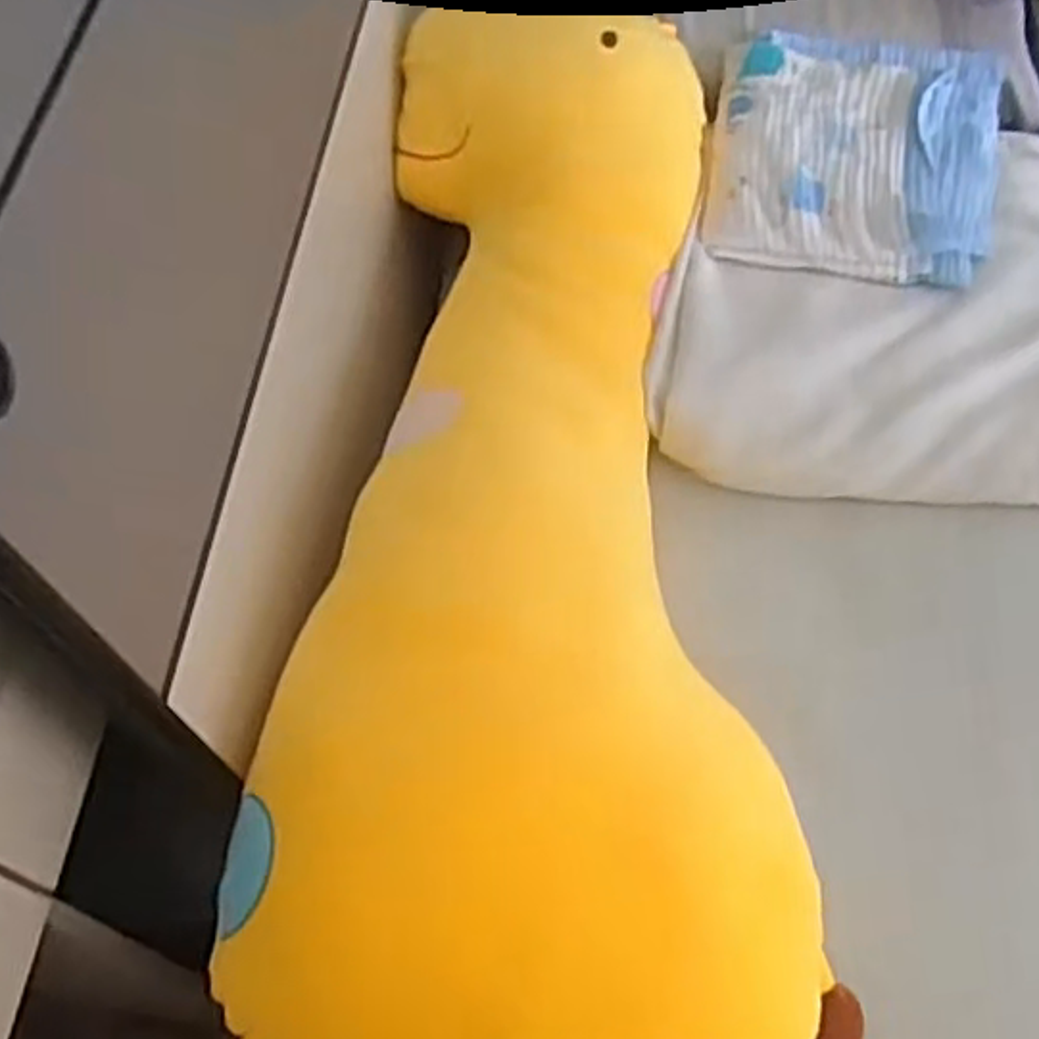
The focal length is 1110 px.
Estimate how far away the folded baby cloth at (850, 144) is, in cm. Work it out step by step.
Edge pixels: (712, 140), (997, 176)
Physical span ~ 29.1 cm
Apparent span = sqrt((997 - 712)**2 + (176 - 140)**2) = 287 px
Distance from the camera = focal length * physical span / apparent span = 1110 * 29.1 / 287 = 112.5 cm
